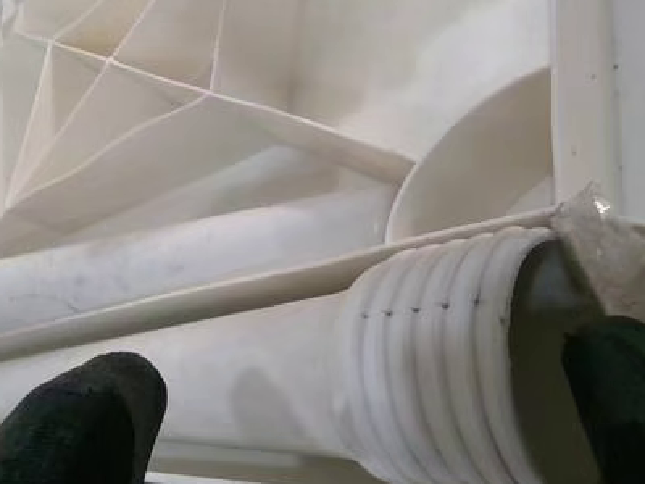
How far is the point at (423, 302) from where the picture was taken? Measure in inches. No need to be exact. approx. 4 in
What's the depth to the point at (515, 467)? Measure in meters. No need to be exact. approx. 0.09 m
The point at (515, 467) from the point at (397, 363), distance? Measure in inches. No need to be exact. approx. 1 in
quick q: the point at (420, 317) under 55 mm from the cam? nope
